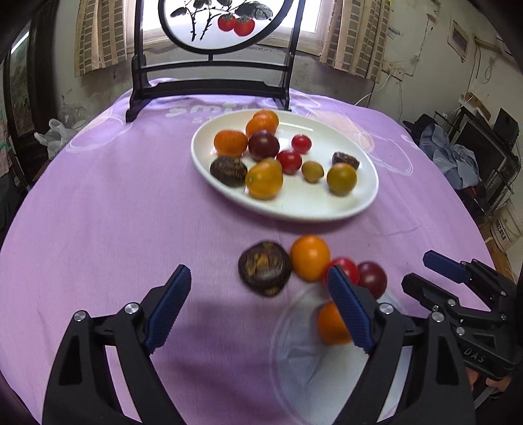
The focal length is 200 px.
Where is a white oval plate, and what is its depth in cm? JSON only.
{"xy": [327, 203], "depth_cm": 22.8}
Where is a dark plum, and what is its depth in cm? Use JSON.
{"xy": [374, 278], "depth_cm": 14.1}
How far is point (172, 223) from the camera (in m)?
0.190
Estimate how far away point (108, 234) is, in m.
0.166
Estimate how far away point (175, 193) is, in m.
0.215
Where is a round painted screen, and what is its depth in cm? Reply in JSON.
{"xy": [209, 81], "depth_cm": 36.9}
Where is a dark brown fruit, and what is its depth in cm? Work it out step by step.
Pixel: (264, 267)
Endpoints: (244, 251), (286, 283)
Span in pixels = √((286 − 244)² + (283 − 251)²) = 53 px
Actual span ≈ 4.2 cm
Distance from the camera = focal length × actual span ÷ span in pixels = 200 × 4.2 ÷ 53 = 15.8 cm
